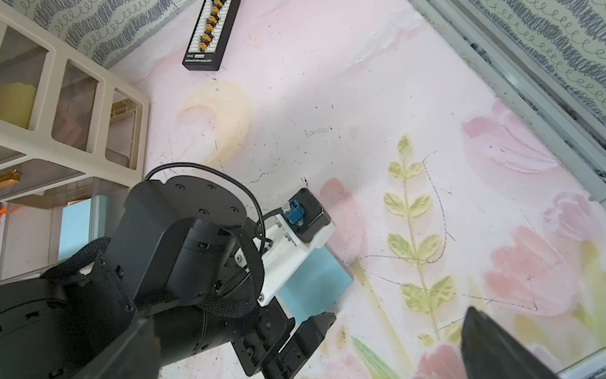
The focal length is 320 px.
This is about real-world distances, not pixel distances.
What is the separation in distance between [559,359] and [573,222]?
11.6 cm

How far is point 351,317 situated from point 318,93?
0.889 feet

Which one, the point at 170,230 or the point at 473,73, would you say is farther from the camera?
the point at 473,73

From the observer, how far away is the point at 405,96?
401 mm

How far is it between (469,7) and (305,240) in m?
0.405

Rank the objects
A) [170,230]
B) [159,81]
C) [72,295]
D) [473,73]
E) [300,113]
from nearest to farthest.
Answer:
[170,230], [72,295], [473,73], [300,113], [159,81]

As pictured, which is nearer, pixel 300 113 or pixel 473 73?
pixel 473 73

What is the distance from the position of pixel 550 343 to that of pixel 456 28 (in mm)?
355

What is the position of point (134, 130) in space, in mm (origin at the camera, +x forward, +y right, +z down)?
(526, -278, -92)

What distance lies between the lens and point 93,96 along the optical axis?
46.6 centimetres

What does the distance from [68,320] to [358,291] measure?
265 millimetres

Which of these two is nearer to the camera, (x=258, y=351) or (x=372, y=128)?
(x=258, y=351)

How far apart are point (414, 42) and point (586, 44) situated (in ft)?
0.589

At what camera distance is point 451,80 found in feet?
1.259

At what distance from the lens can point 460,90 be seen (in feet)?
1.237

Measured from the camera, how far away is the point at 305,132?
1.447 feet

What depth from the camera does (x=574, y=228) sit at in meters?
0.311

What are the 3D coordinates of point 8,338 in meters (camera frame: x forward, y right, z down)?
(0.173, -0.149, 0.069)

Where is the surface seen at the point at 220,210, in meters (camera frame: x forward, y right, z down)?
(0.222, -0.056, 0.012)

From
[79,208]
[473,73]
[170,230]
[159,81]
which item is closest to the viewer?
[170,230]

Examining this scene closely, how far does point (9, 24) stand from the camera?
365 millimetres

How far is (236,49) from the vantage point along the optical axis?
0.524 metres

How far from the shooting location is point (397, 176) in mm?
382
